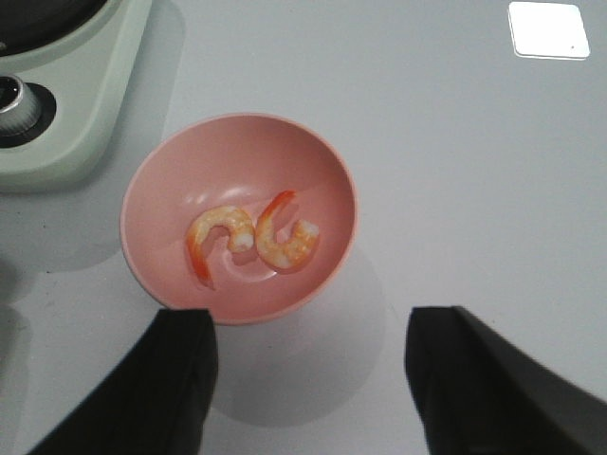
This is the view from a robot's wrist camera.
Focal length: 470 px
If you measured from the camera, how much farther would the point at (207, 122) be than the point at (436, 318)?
Roughly 0.192 meters.
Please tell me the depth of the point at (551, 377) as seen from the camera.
Roughly 0.078 meters.
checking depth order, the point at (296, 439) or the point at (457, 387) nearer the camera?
The point at (457, 387).
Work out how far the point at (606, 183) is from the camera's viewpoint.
Roughly 0.345 meters.
